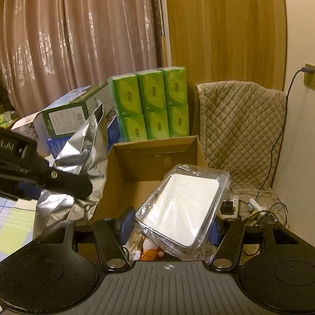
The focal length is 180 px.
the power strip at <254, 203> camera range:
69.3 centimetres
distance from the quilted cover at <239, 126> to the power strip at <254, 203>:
34.2 centimetres
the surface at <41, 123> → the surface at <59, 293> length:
82.1 centimetres
